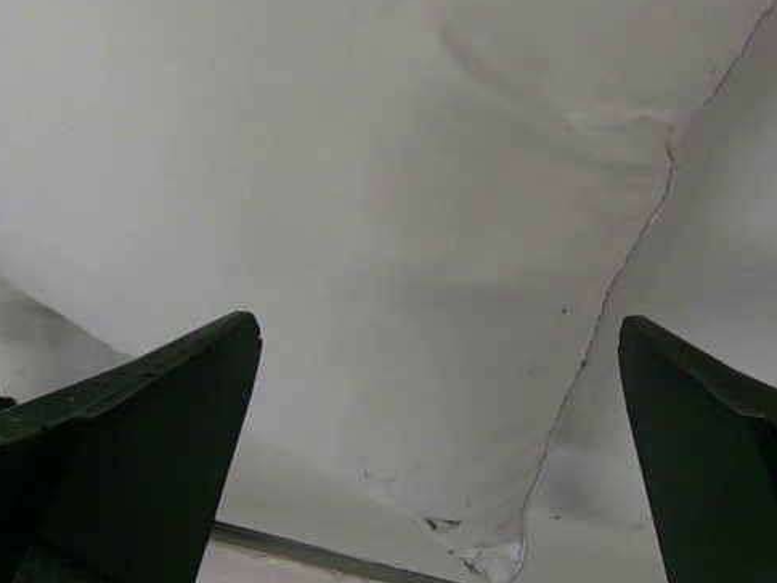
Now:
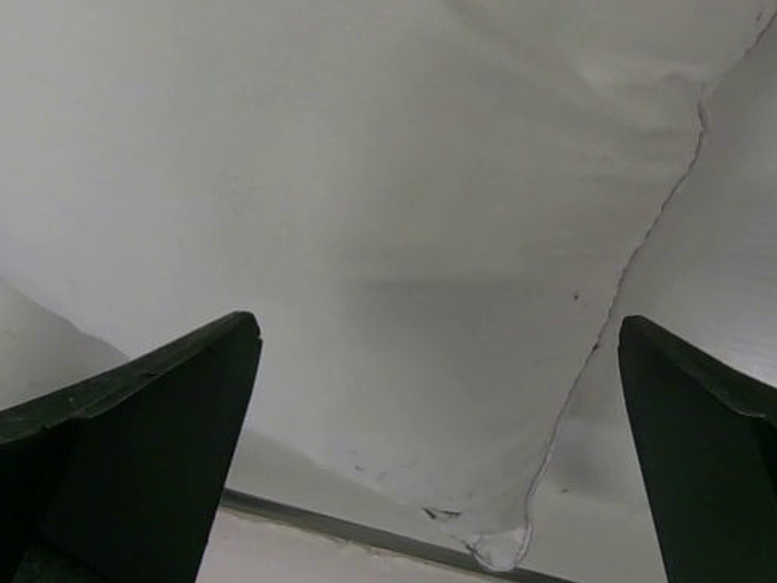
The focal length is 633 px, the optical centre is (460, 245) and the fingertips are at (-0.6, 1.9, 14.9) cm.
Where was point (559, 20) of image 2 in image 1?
[545, 73]
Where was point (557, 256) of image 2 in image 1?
[546, 276]
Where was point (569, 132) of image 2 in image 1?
[554, 168]
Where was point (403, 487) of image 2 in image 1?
[408, 493]
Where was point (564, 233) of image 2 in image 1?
[551, 256]
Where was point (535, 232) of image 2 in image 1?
[526, 254]
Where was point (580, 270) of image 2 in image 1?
[567, 287]
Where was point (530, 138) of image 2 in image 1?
[521, 173]
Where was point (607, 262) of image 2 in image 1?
[592, 282]
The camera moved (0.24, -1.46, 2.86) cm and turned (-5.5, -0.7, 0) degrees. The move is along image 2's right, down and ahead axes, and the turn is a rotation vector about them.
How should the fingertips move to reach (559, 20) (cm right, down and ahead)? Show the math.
Same point in image 1: (545, 73)
Lens distortion: small, but the point shifts too little to triangulate reliably
Estimated depth ≈ 19.8 cm
Right of the camera = (x − centre x) × depth ÷ focal length = (559 − 460) × 19.8 ÷ 633 = 3.1 cm
Down from the camera = (y − centre y) × depth ÷ focal length = (20 − 245) × 19.8 ÷ 633 = -7.0 cm
Offset = (right, down, depth) − fingertips = (3.1, -7.0, 19.8) − (-0.6, 1.9, 14.9) = (3.7, -8.9, 4.9) cm
Between the fingers? no
